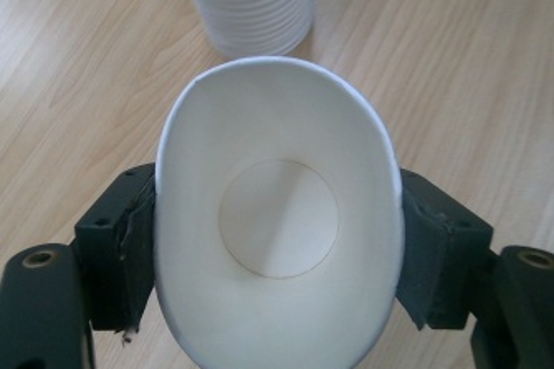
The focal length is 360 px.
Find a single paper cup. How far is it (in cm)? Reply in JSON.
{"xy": [280, 219], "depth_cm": 12.7}
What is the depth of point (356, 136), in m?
0.102
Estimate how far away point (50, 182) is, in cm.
23.3
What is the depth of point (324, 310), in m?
0.100
